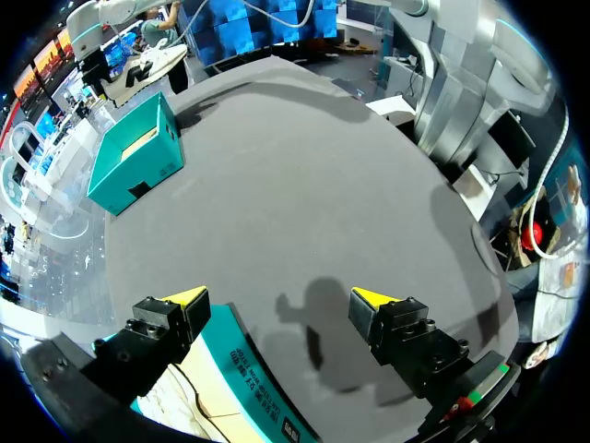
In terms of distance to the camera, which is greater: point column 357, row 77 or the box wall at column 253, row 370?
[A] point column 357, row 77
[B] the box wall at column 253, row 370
A
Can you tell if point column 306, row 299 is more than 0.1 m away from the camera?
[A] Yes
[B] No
A
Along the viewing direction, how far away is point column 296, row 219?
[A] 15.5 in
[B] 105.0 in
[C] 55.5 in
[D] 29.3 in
A
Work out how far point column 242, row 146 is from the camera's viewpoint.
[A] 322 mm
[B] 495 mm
B
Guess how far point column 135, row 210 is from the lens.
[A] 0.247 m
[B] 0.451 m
B
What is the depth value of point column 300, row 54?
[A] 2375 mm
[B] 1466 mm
A
